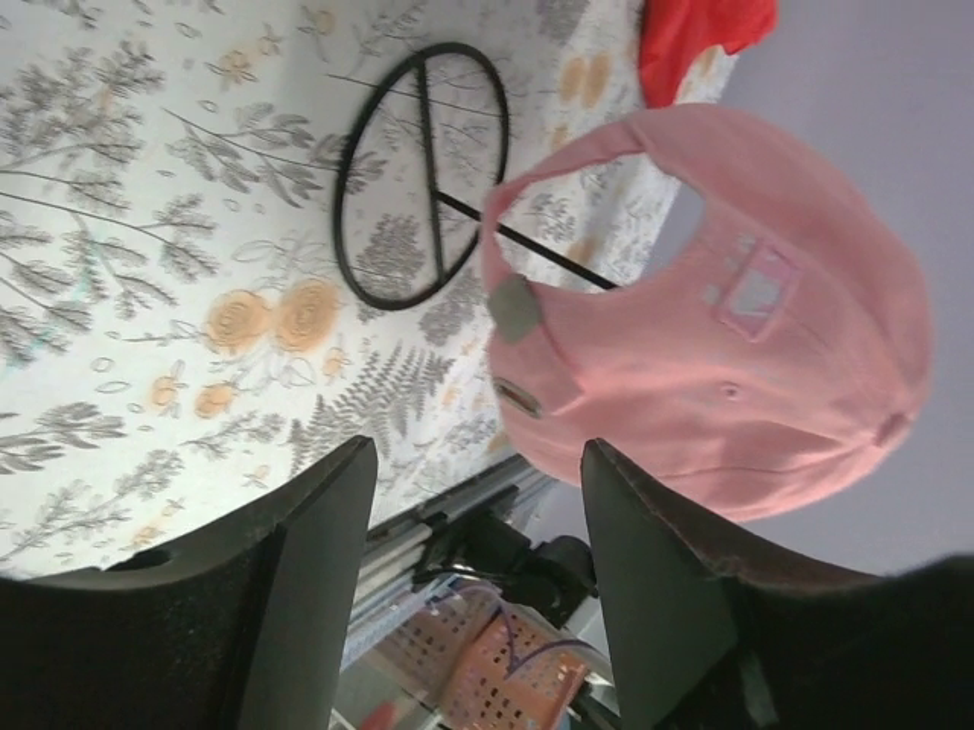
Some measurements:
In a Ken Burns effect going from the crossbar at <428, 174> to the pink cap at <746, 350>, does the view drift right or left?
Right
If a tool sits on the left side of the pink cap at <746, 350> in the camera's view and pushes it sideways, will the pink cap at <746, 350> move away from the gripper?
Yes
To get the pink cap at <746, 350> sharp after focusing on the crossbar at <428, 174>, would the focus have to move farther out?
No
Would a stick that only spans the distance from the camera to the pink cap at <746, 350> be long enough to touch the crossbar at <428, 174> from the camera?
No
